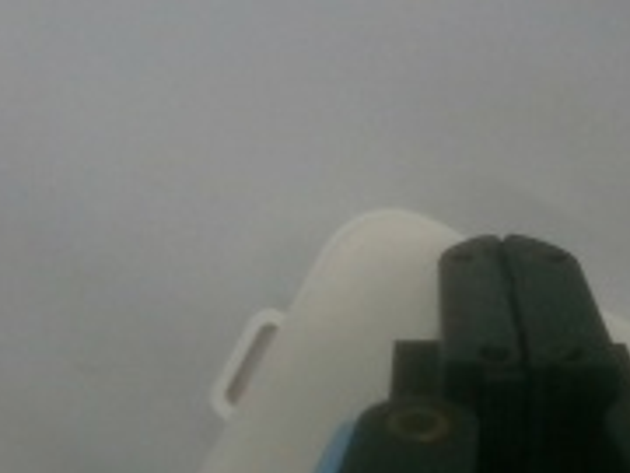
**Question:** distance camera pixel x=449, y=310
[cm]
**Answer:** 8.5

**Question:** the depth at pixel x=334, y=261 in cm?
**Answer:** 11.7

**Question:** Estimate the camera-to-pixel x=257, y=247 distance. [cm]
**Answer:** 14.8

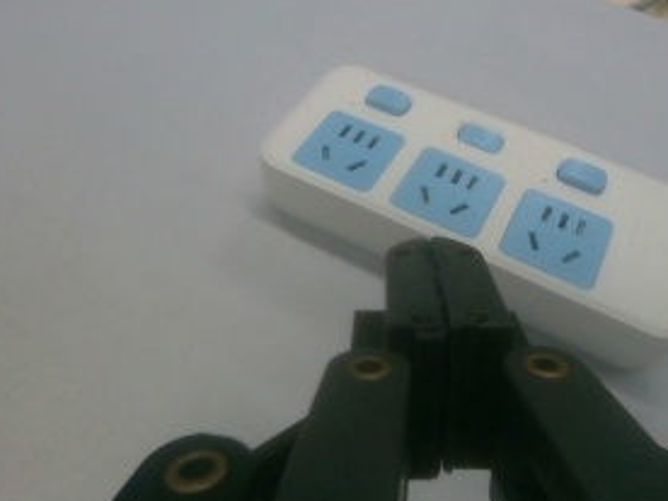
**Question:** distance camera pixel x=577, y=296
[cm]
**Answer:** 16.7

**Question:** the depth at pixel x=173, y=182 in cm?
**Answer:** 23.4

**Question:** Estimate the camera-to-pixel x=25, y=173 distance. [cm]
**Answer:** 23.8

